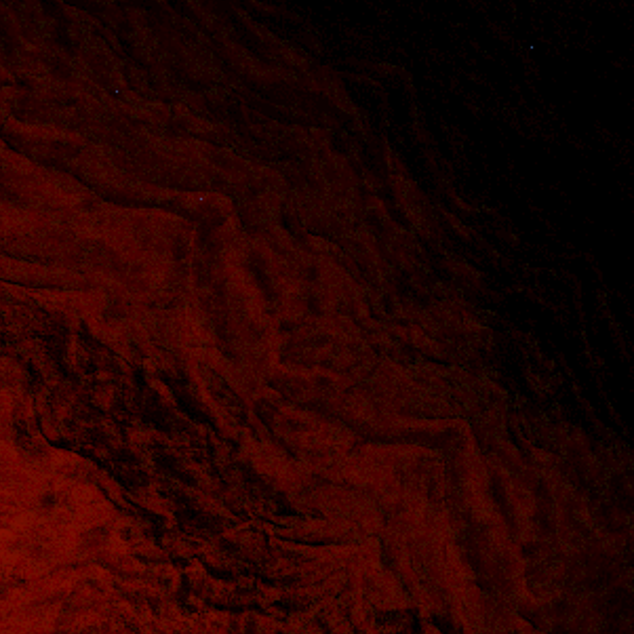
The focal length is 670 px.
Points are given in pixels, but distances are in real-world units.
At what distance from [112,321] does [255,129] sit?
3.91ft

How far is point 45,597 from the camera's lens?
217 centimetres

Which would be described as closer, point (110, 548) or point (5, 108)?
point (110, 548)

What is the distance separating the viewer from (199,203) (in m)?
3.04

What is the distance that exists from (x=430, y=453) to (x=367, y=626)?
759mm

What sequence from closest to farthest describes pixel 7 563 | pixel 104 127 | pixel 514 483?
1. pixel 7 563
2. pixel 514 483
3. pixel 104 127

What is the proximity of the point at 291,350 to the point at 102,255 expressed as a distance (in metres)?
0.80

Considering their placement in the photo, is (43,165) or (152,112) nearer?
(43,165)

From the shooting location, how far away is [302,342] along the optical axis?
2.88 metres

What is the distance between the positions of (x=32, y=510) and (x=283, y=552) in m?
0.84

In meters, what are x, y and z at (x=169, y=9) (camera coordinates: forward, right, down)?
(3.50, -0.63, -1.37)

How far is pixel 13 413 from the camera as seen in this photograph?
242cm

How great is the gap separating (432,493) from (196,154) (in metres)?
1.77

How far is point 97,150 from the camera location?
3.02 m

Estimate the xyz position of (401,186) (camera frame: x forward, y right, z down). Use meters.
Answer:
(3.43, 0.44, -0.62)

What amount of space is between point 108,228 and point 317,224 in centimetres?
88

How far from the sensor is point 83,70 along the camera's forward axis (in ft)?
10.4

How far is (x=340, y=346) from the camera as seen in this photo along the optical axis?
115 inches

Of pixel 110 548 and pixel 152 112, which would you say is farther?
pixel 152 112

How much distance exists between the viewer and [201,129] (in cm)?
320

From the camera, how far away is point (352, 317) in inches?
118

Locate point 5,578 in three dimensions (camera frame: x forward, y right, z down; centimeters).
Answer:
(215, -96, 83)

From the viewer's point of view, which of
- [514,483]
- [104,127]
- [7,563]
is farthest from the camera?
[104,127]
